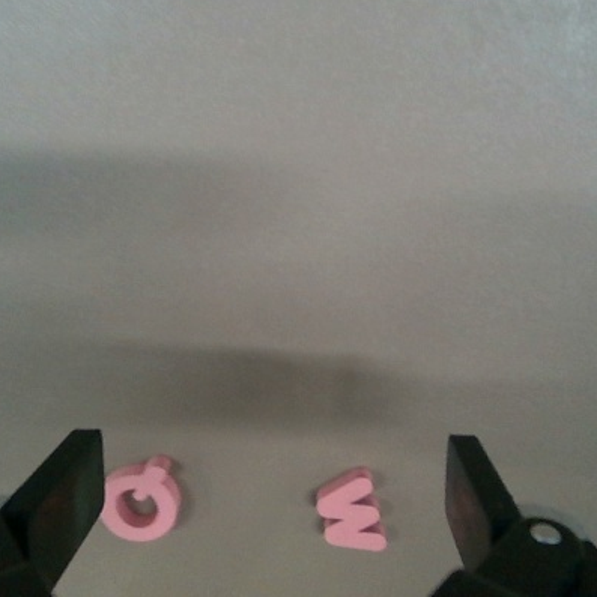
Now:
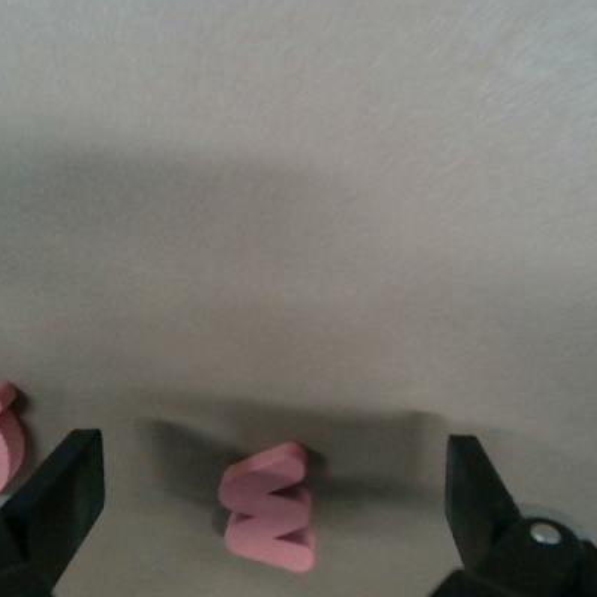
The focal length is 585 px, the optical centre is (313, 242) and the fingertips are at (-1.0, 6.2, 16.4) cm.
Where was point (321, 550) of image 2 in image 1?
[391, 534]
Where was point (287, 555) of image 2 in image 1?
[368, 541]
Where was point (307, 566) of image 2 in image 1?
[382, 546]
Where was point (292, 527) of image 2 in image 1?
[369, 523]
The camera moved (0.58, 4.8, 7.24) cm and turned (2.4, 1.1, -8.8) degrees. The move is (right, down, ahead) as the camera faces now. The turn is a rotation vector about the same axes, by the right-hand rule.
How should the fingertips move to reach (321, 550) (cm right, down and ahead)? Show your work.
Match in image 1: (391, 534)
Lens distortion: small, but the point shifts too little to triangulate reliably
Depth ~ 16.6 cm
Right of the camera = (x - centre x) * depth / focal length = (321 - 313) * 16.6 / 585 = 0.2 cm
Down from the camera = (y - centre y) * depth / focal length = (550 - 242) * 16.6 / 585 = 8.7 cm
From the fingertips = (right, down, depth) - fingertips = (0.2, 8.7, 16.6) - (-1.0, 6.2, 16.4) = (1.2, 2.5, 0.2) cm
Would the fingertips close on that exact spot? no
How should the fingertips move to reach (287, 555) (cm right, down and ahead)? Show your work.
Match in image 1: (368, 541)
Lens distortion: small
Corrected for the turn = (368, 541) rotated by (-2.4, -1.1, 8.8) degrees = (309, 576)
Disparity in x = 309 - 287 = 22 px
Pixels from centre = 309 - 313 = -4 px
Depth = (focal length * move right - pixels from centre * move ahead) / disparity = (585 * 0.58 - (-4) * 7.24) / 22 = (339.3 - (-28.96)) / 22 = 368.26 / 22 = 16.7 cm
Right of the camera = (x - centre x) * depth / focal length = (287 - 313) * 16.7 / 585 = -0.7 cm
Down from the camera = (y - centre y) * depth / focal length = (555 - 242) * 16.7 / 585 = 8.9 cm
From the fingertips = (right, down, depth) - fingertips = (-0.7, 8.9, 16.7) - (-1.0, 6.2, 16.4) = (0.3, 2.7, 0.3) cm
Would the fingertips close on that exact spot? no
